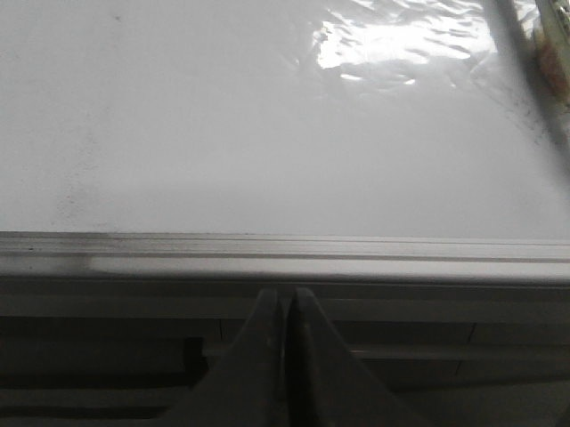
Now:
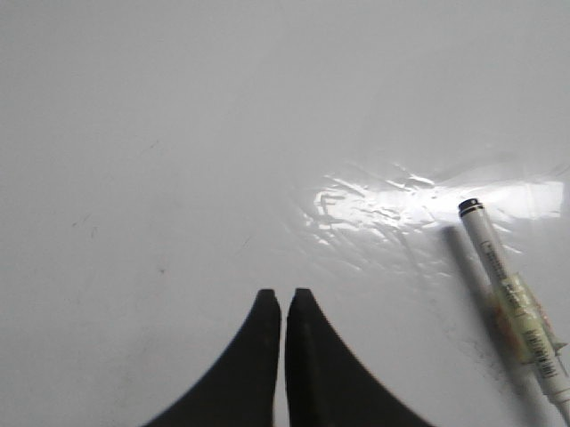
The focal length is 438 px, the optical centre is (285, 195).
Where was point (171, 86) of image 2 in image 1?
out of view
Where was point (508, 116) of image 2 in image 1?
out of view
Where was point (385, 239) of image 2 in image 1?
out of view
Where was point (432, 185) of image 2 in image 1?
out of view
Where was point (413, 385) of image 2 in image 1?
[431, 140]
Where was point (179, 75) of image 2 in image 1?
out of view
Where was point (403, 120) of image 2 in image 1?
out of view
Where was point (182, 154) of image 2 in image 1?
out of view
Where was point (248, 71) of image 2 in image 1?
out of view
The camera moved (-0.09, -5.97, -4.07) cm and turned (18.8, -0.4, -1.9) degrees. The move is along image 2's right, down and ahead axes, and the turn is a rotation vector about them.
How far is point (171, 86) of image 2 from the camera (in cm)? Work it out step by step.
Match in image 1: out of view, so can't triangulate
Depth by eye ≈ 32.5 cm
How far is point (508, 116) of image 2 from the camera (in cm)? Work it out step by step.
Match in image 1: out of view, so can't triangulate
Depth by eye ≈ 32.1 cm
